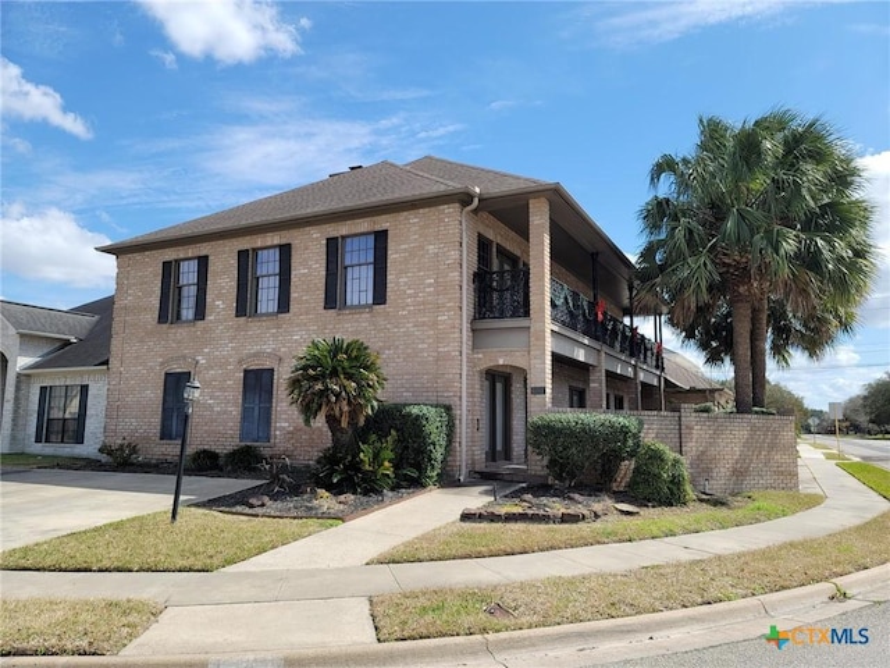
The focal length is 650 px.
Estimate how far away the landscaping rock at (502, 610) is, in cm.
560.2
